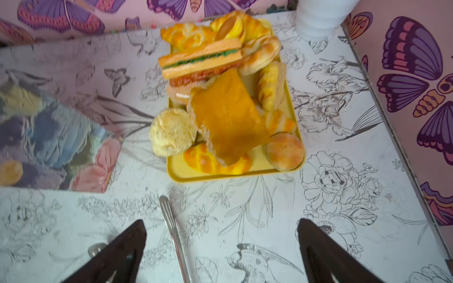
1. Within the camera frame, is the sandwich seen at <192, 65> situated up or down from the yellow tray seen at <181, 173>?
up
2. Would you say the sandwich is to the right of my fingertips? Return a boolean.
false
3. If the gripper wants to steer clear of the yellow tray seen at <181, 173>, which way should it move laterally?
right
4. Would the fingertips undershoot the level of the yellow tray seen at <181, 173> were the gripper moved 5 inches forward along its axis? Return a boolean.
true
